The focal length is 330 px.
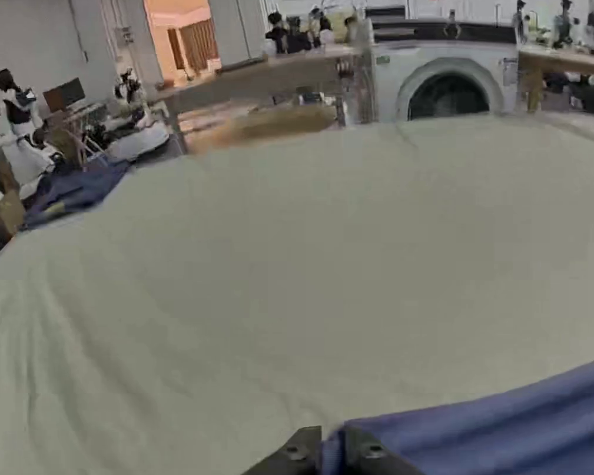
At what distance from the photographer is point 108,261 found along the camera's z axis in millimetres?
465

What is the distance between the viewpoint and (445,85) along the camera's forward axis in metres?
1.12

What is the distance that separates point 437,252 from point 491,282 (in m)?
0.07

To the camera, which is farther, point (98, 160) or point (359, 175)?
point (98, 160)

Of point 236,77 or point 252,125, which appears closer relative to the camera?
point 236,77

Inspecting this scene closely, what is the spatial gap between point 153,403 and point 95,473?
82mm

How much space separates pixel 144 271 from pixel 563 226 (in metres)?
0.56

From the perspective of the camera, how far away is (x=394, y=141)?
681 mm

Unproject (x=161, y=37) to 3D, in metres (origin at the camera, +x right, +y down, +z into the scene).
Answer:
(-2.430, -3.604, 5.067)

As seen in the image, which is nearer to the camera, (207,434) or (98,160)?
(207,434)

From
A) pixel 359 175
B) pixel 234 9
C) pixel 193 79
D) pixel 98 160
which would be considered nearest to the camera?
pixel 359 175

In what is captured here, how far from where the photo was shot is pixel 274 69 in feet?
3.86

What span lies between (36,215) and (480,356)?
95.1cm

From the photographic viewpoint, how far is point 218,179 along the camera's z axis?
0.65m

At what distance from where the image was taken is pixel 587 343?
20.6 cm

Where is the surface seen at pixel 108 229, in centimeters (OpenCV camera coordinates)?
(-34.8, -2.3, 56.1)

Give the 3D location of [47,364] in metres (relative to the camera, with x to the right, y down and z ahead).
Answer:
(-0.294, 0.134, 0.303)

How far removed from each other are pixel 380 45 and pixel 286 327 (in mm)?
1106

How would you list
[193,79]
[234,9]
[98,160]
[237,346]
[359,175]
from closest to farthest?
[237,346], [359,175], [193,79], [98,160], [234,9]

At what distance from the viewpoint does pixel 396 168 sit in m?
0.56

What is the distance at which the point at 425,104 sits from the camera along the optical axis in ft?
3.84

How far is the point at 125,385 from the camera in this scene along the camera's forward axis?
0.873 ft

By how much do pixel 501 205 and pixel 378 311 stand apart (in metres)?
0.26
